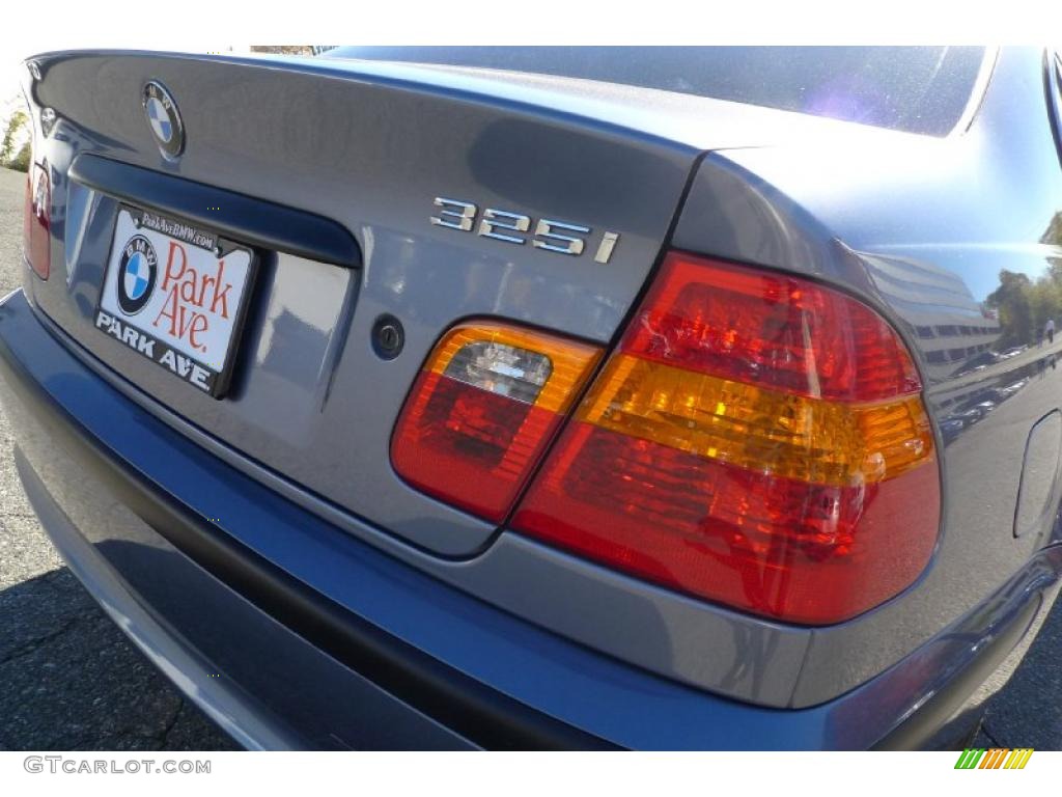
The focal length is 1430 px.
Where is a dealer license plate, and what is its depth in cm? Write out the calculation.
Pixel: (176, 297)
Edge pixels: (123, 205), (225, 388)
Size in the image = sqrt((225 - 123)**2 + (388 - 205)**2) = 210 px
True size ~ 23.7 cm
Depth = focal length * true size / size in the image = 1430 * 23.7 / 210 = 161.4 cm
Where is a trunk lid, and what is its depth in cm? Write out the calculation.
Pixel: (381, 208)
Edge pixels: (56, 228), (657, 250)
Size in the image = sqrt((657 - 56)**2 + (250 - 228)**2) = 601 px
True size ~ 60.0 cm
Depth = focal length * true size / size in the image = 1430 * 60.0 / 601 = 142.8 cm
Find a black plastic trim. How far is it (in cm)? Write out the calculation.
Pixel: (226, 213)
Edge pixels: (72, 164), (360, 253)
Size in the image = sqrt((360 - 72)**2 + (253 - 164)**2) = 301 px
True size ~ 32.2 cm
Depth = focal length * true size / size in the image = 1430 * 32.2 / 301 = 153.0 cm
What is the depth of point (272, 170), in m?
1.484
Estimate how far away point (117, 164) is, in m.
1.707
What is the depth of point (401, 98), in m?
1.370
